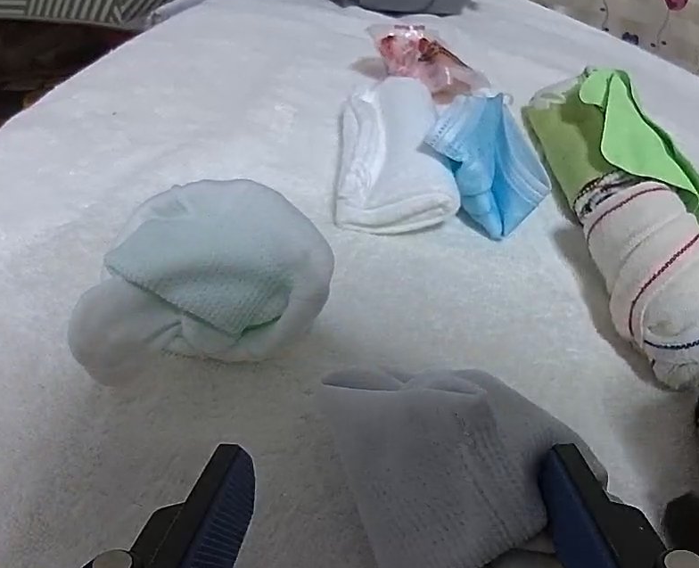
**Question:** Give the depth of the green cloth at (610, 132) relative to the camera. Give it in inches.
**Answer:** about 9.1 inches

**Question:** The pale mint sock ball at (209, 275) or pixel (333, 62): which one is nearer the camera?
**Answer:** the pale mint sock ball at (209, 275)

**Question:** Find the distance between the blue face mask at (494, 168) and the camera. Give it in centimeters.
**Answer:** about 21.9 centimeters

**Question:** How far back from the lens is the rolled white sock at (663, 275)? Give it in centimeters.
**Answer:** about 17.1 centimeters

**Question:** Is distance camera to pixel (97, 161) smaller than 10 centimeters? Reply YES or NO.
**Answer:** NO

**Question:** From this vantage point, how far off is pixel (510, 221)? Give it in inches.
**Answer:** about 8.7 inches

